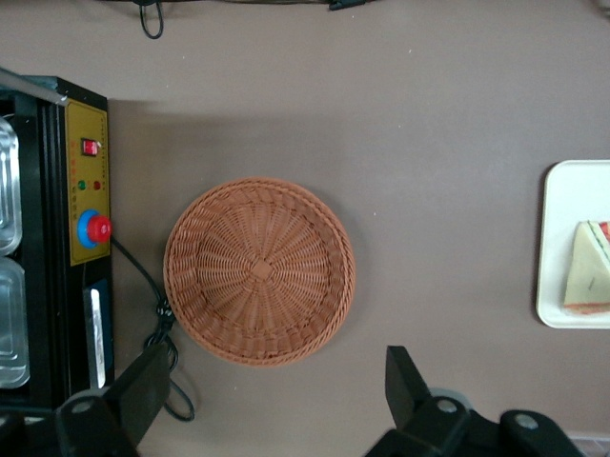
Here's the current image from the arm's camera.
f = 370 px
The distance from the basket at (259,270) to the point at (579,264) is 0.500 m.
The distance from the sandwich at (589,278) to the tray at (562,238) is 0.069 m.
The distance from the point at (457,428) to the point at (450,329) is 0.560 m.
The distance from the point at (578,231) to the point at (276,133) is 0.496 m.
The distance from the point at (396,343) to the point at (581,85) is 0.490 m.
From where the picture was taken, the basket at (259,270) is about 0.597 m away.
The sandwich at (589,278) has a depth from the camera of 0.561 m.
